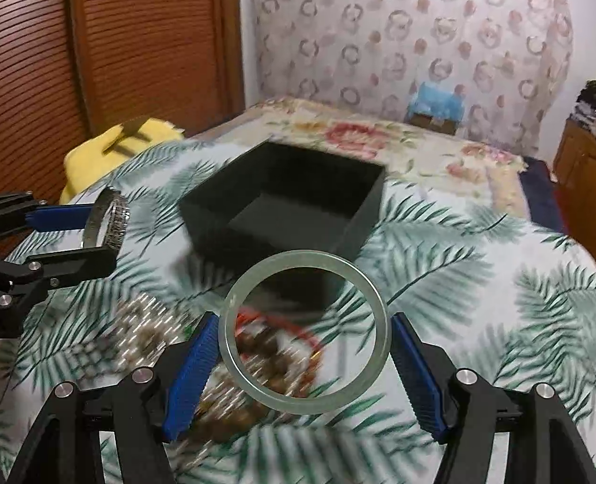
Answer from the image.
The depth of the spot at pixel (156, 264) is 23.9 centimetres.
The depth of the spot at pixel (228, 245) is 20.3 centimetres.
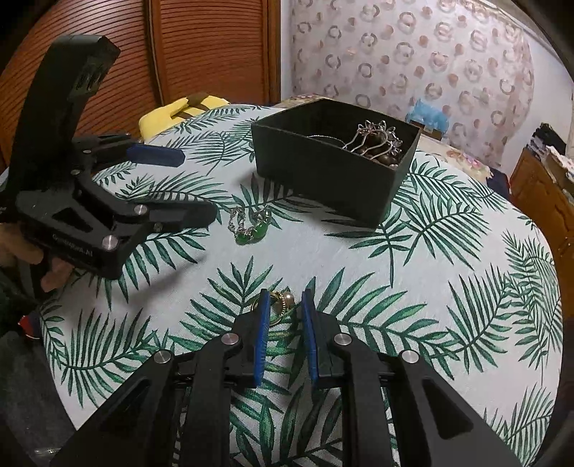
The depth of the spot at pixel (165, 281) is 14.0 centimetres.
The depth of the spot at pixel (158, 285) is 13.7 centimetres.
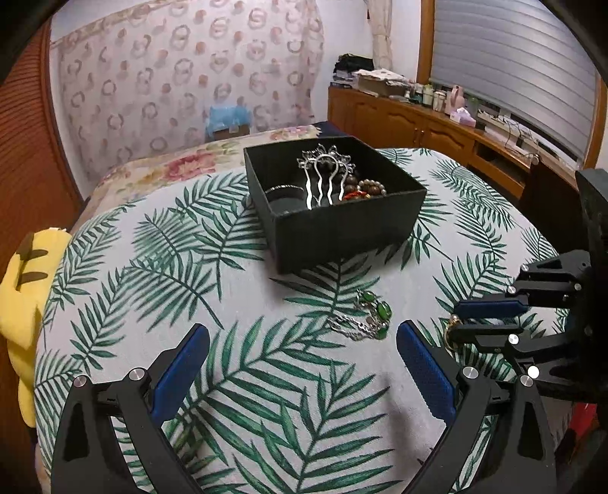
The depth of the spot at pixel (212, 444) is 9.3 centimetres.
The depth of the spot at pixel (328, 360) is 13.3 centimetres.
